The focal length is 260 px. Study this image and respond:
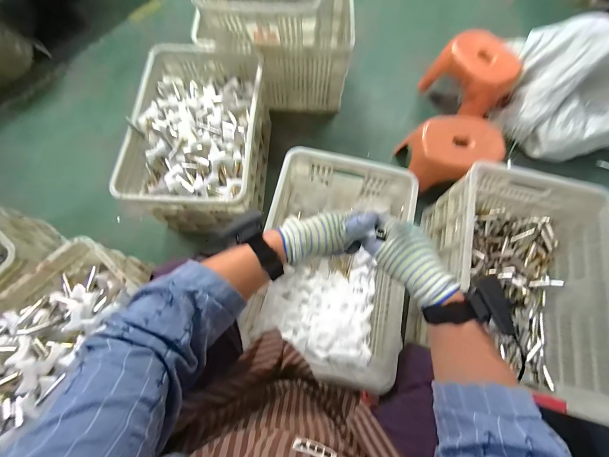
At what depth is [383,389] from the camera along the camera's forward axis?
1.749 ft

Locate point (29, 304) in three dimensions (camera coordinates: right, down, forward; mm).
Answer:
(-642, 178, 609)

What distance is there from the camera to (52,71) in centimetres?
109.4

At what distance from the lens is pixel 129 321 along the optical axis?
11.46 inches

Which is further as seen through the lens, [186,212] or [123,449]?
[186,212]

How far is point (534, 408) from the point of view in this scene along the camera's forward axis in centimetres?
29.0

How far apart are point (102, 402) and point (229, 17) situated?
2.981 feet

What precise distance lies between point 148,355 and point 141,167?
648mm

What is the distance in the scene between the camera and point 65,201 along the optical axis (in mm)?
1054

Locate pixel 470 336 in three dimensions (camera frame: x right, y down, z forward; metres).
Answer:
(0.207, 0.135, 0.325)

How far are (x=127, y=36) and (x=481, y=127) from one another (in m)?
1.497

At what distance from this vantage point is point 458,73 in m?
0.946

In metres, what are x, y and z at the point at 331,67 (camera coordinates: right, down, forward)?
(0.093, -0.557, 0.904)

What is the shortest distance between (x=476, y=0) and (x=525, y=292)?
194.4 cm

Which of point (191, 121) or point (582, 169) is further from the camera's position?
point (582, 169)

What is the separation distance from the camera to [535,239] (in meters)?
0.775

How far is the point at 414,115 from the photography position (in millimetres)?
1072

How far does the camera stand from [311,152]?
0.701 m

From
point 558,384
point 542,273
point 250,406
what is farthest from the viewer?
point 542,273

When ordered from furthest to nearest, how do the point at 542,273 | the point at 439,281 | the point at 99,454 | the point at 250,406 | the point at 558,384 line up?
the point at 542,273
the point at 558,384
the point at 250,406
the point at 439,281
the point at 99,454

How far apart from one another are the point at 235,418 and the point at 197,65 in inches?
37.35

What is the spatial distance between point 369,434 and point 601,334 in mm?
597

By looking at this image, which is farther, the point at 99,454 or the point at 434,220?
the point at 434,220
